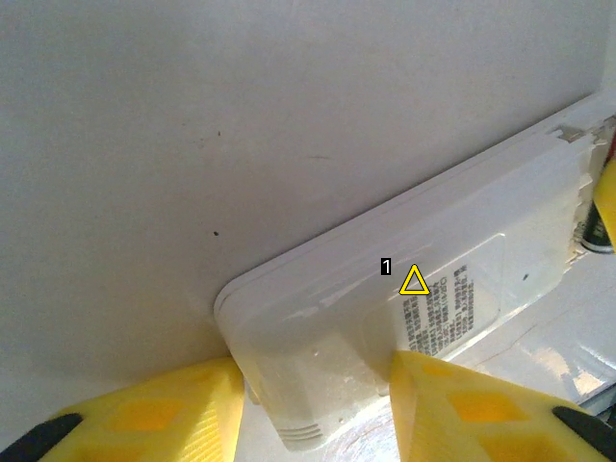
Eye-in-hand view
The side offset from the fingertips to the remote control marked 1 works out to 22 mm to the right.
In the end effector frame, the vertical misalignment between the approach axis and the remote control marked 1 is 26 mm up.
